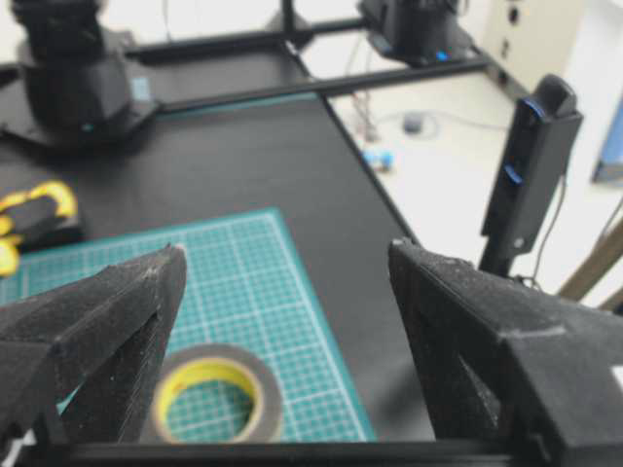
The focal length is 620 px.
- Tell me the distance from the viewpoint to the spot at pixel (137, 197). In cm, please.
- 69.3 cm
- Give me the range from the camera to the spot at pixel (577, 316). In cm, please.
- 10.2 cm
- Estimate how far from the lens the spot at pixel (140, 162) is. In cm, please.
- 73.5 cm
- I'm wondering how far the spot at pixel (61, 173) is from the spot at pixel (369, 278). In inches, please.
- 14.9 in
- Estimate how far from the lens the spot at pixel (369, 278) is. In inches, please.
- 24.2 in
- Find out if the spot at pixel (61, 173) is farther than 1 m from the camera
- no
